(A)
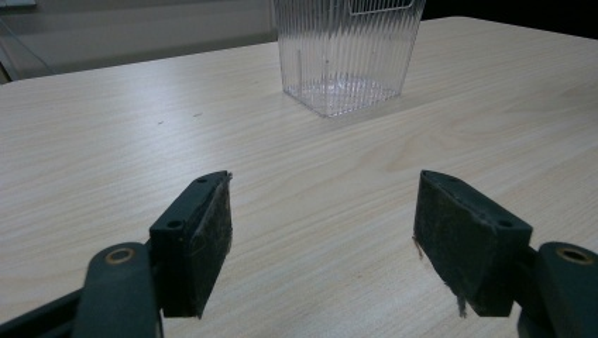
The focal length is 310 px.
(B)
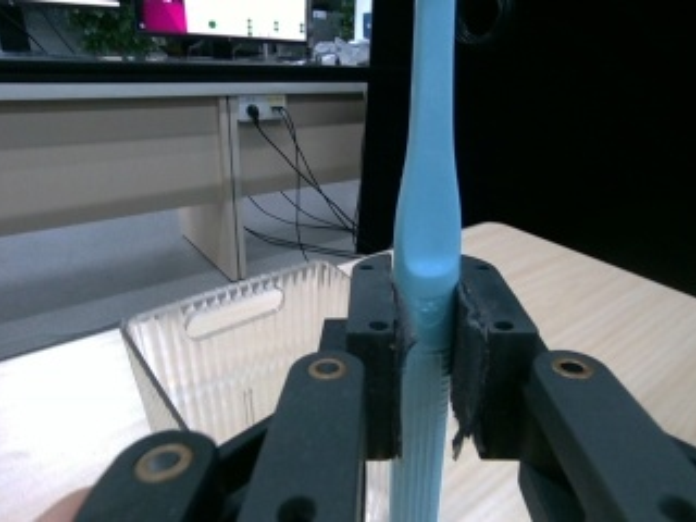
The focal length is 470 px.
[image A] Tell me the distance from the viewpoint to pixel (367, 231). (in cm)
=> 16.7 centimetres.
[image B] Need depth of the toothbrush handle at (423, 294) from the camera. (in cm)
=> 9.1 centimetres.
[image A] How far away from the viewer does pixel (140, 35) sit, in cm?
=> 137.0 centimetres.
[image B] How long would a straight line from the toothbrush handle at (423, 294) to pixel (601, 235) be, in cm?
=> 114.8 centimetres.
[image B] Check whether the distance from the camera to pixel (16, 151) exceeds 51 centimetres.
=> Yes.
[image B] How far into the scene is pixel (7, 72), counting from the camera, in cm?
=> 83.8 centimetres.
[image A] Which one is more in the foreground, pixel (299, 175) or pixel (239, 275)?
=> Pixel (239, 275).
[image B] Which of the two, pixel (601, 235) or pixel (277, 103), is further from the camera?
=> Pixel (277, 103).
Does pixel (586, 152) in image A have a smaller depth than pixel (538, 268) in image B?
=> Yes.
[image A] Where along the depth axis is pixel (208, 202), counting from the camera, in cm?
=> 8.0 centimetres.
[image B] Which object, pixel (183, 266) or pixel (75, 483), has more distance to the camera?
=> Pixel (183, 266).
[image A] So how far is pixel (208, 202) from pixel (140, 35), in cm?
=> 158.5 centimetres.
